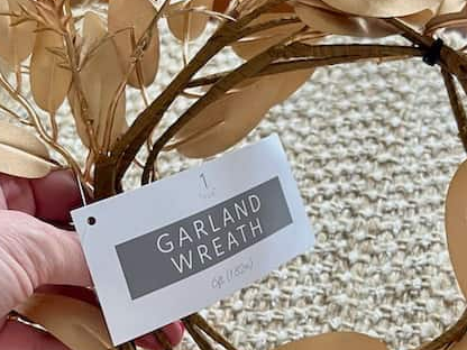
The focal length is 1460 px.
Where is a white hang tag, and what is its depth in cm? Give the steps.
Pixel: (192, 238)
Endpoints: (95, 285), (295, 186)
Size in the image = √((295 − 95)² + (285 − 186)²) = 223 px
True size ≈ 9.6 cm
Distance = focal length × true size ÷ size in the image = 1460 × 9.6 ÷ 223 = 62.9 cm
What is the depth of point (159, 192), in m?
0.621
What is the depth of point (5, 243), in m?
0.621
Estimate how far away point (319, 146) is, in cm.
91.7
